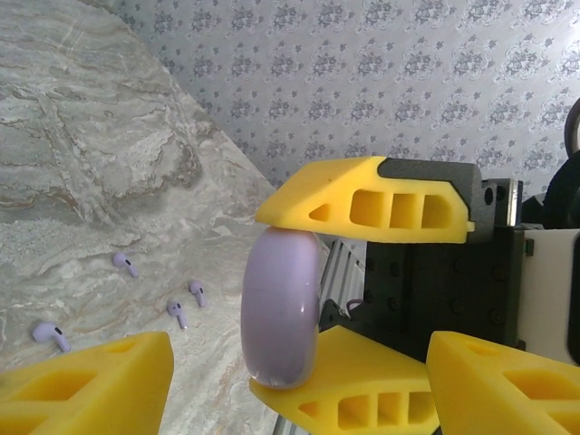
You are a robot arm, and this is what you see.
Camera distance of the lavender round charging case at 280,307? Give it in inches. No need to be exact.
From where the picture was taken, the lavender round charging case at 280,307 is about 4 inches away.

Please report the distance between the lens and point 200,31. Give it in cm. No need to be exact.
In this image, the depth of point 200,31 is roughly 74 centimeters.

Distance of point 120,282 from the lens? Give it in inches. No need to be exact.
Point 120,282 appears at a camera distance of 15 inches.

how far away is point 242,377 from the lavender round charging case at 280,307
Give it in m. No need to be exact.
As the crow flies, the lavender round charging case at 280,307 to point 242,377 is 0.38 meters.

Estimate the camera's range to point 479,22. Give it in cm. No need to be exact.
The distance between the lens and point 479,22 is 61 centimeters.

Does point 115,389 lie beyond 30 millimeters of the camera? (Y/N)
Y.

